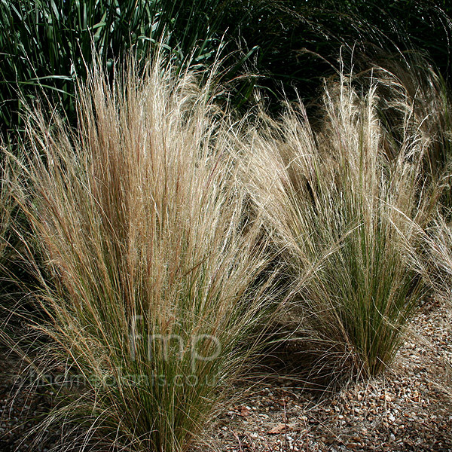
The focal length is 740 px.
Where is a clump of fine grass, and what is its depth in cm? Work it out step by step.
Location: (343, 224)
Opposite edges: (327, 84), (363, 374)
Size in the image = √((363 − 327)² + (374 − 84)²) = 292 px
Real size ≈ 52.0 cm
Depth = focal length × real size ÷ size in the image = 740 × 52.0 ÷ 292 = 131.8 cm
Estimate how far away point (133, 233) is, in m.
1.072
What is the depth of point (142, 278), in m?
1.094
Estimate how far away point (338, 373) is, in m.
1.284
